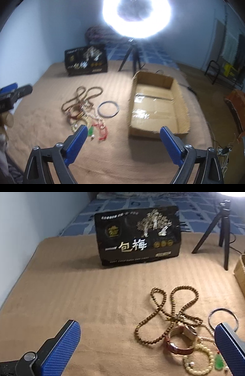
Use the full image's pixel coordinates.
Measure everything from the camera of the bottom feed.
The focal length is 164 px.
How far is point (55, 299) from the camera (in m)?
0.362
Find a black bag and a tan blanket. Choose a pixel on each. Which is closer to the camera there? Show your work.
Black bag: pixel (140, 236), depth ~ 43.5 cm
Tan blanket: pixel (92, 308), depth ~ 34.8 cm
Depths: 34.8 < 43.5
Answer: tan blanket
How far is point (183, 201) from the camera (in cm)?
100.8
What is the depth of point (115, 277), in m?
0.425
